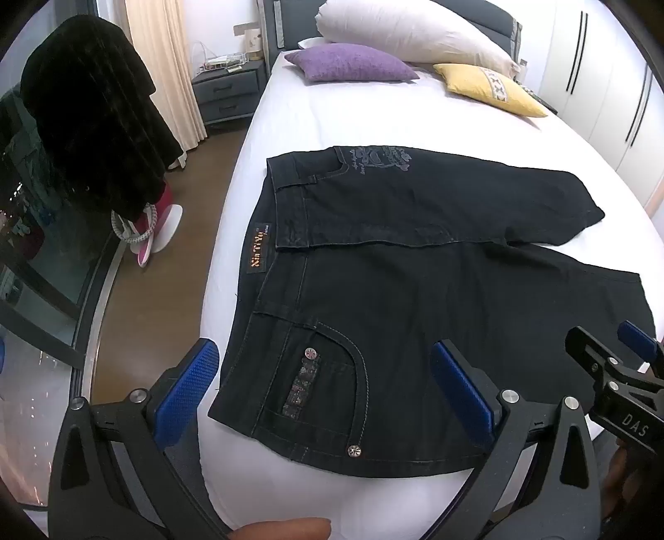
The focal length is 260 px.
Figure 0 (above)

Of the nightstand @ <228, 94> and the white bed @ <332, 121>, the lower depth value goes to the white bed.
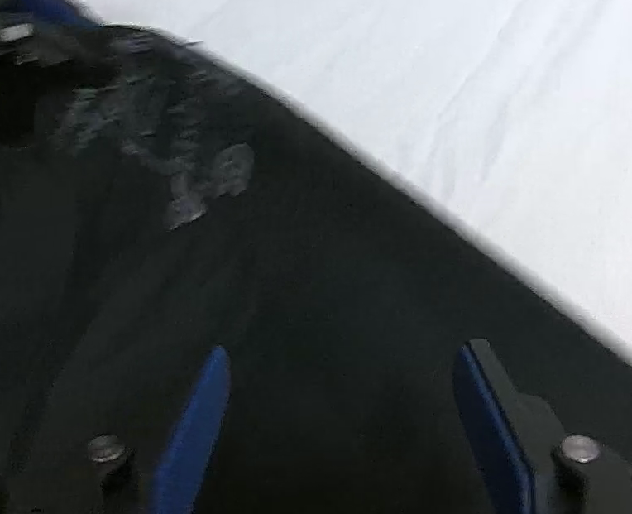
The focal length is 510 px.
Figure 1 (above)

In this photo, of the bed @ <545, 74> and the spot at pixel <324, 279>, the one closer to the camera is the spot at pixel <324, 279>.
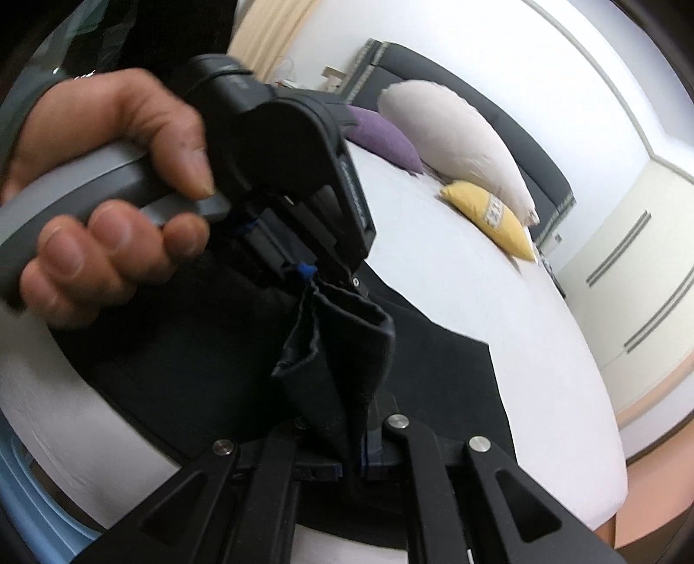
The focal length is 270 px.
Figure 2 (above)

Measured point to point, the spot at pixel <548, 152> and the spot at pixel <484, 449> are 2.331 m apart.
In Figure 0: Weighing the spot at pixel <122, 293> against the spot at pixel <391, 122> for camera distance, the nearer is the spot at pixel <391, 122>.
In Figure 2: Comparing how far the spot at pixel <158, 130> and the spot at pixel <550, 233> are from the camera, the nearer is the spot at pixel <158, 130>.
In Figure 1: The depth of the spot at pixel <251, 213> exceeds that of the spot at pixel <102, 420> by 0.031 m.
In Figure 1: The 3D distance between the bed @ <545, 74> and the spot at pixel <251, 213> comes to 0.163 m.
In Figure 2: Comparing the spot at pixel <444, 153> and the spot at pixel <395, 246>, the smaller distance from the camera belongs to the spot at pixel <395, 246>.
